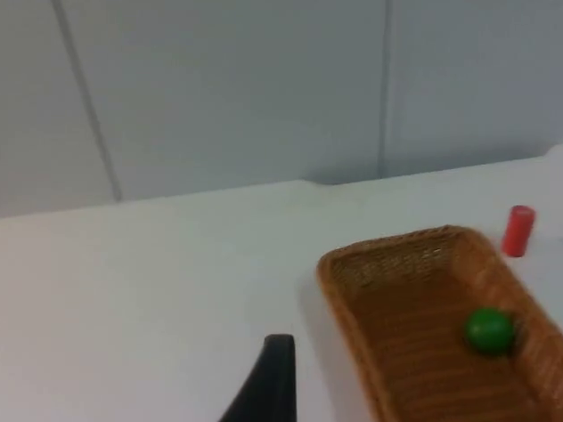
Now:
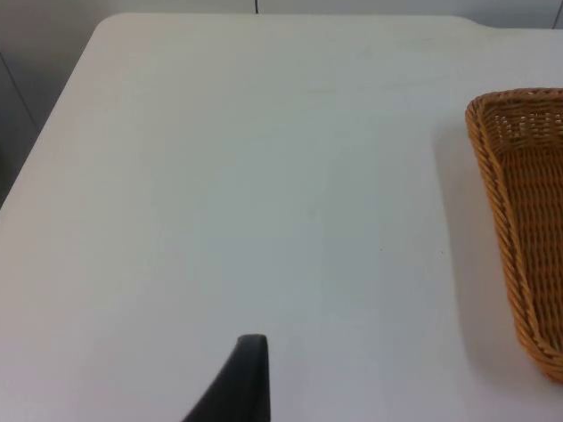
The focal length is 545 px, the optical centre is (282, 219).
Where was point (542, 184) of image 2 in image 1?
[394, 322]
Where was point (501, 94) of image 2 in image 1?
[342, 251]
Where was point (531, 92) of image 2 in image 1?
[366, 244]
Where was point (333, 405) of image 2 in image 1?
out of view
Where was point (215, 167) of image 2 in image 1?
[90, 366]
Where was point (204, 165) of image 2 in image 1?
[79, 365]
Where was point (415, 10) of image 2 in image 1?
[263, 180]
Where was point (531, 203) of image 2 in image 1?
[388, 342]
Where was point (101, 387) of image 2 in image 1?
out of view
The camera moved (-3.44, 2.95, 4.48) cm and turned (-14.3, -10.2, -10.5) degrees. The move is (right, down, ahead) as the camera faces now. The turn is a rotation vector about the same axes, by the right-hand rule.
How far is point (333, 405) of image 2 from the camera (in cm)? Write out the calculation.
Match in image 1: out of view, so can't triangulate
Depth ≈ 40.3 cm
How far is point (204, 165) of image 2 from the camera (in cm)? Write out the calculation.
Match in image 1: (79, 365)
Lens distortion: small
Without the rotation = (79, 365) rotated by (14.3, 10.2, 10.5) degrees = (178, 195)
Disparity in y = 195 − 165 = 30 px
Pixels from centre = 195 − 219 = -24 px
Depth = (focal length × move down − pixels from centre × move ahead) ÷ disparity = (545 × 2.95 − (-24) × 4.48) ÷ 30 = (1607.75 − (-107.52)) ÷ 30 = 1715.27 ÷ 30 = 57.2 cm
